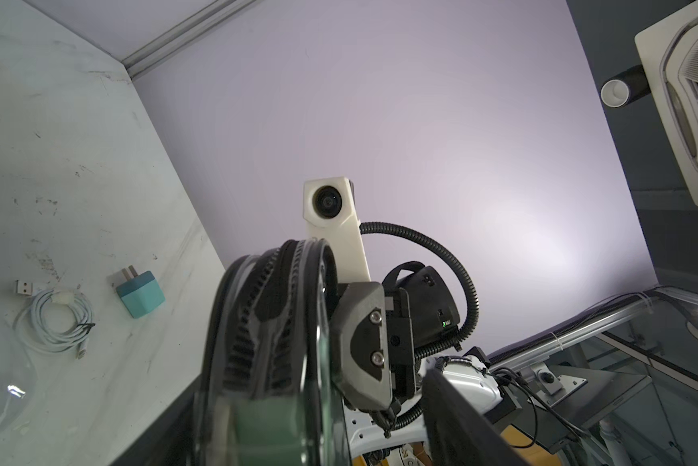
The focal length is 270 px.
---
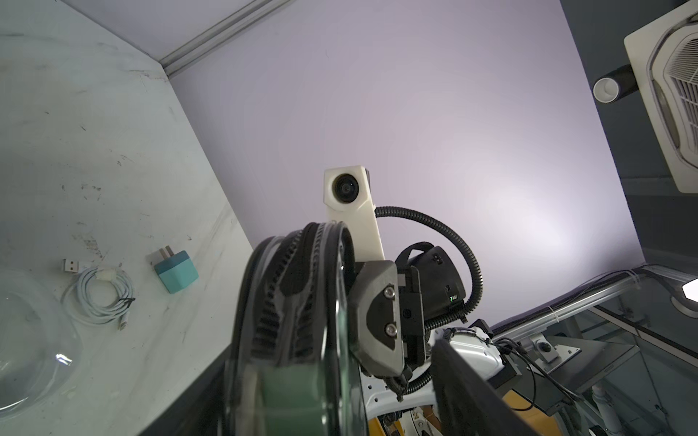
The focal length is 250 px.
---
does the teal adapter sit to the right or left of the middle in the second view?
left
